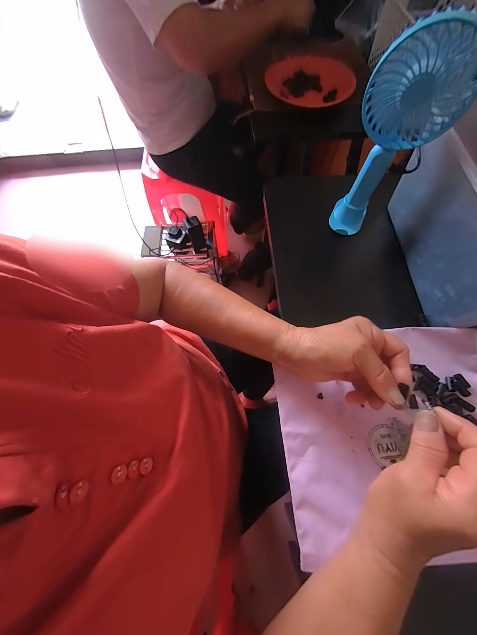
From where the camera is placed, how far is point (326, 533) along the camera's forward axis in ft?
0.761

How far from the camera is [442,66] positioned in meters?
0.217

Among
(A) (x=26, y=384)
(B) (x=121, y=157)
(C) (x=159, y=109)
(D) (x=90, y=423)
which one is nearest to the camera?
(A) (x=26, y=384)

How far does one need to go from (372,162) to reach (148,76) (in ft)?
2.141

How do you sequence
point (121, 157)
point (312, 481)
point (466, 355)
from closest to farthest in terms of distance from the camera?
point (312, 481)
point (466, 355)
point (121, 157)

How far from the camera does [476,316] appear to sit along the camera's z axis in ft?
0.812

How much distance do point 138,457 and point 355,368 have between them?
0.217 meters

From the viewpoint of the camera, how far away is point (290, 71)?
1.757ft

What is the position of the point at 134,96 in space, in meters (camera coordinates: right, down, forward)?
(-0.287, -0.612, 0.613)

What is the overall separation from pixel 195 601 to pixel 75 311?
266 millimetres

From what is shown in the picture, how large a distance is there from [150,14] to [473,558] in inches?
38.45

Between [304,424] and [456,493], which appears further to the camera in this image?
[304,424]

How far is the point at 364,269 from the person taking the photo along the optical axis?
46.2 cm

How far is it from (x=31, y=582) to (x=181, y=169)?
0.964 metres

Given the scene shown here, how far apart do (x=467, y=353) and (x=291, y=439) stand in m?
0.249

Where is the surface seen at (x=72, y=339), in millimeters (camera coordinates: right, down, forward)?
(-121, 16, 162)

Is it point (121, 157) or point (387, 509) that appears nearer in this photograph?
point (387, 509)

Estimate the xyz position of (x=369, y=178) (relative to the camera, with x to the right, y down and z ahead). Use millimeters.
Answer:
(189, -202, 321)

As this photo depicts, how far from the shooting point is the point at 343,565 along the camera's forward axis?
19.2 cm

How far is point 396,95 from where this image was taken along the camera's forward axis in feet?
0.798

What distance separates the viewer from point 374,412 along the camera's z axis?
10.98 inches

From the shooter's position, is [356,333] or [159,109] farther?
[159,109]

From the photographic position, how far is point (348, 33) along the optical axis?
61.9 centimetres
